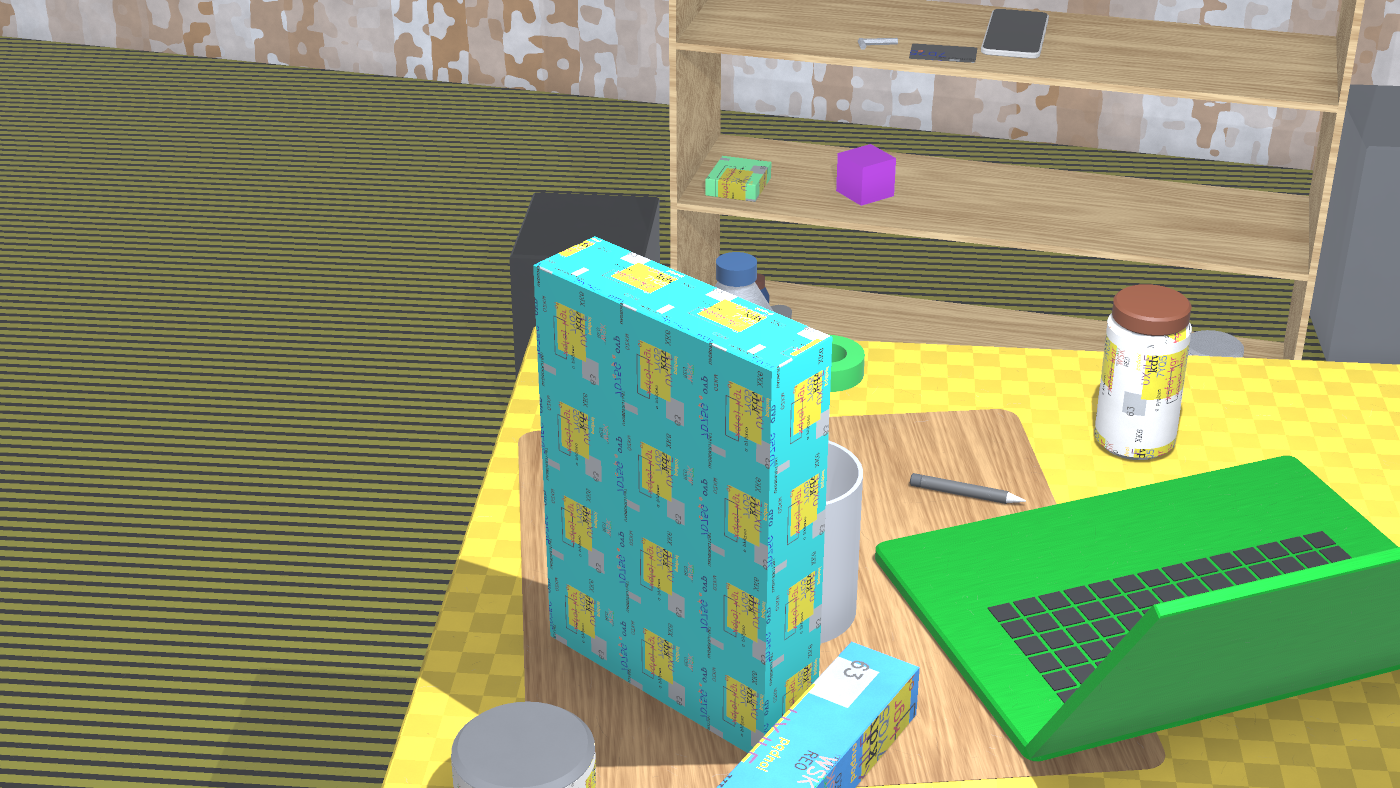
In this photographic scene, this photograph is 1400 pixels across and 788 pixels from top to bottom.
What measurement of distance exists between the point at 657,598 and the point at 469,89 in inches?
129.58

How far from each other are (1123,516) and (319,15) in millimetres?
3335

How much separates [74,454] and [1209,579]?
2190 millimetres

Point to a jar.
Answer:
[1143, 372]

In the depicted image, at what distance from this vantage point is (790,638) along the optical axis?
1202 millimetres

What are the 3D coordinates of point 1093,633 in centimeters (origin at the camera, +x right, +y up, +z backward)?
(25.8, -15.7, -132.0)

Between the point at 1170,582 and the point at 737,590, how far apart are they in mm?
353

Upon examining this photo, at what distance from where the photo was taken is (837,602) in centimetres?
132.2

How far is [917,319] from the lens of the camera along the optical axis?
2.992m

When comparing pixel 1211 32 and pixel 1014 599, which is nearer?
pixel 1014 599

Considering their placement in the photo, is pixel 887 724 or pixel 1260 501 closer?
pixel 887 724

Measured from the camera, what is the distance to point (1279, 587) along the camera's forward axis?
41.89 inches

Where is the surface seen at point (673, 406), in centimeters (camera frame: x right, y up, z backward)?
(-1.5, -0.7, -115.7)

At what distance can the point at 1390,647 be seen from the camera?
125.4cm

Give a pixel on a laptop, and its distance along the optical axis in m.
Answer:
(1136, 554), 1.399 m

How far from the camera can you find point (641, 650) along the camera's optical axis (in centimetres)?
127.2

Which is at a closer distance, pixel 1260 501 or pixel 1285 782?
pixel 1285 782

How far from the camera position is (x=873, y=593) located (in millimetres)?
1379

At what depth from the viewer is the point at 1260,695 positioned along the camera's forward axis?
1261mm
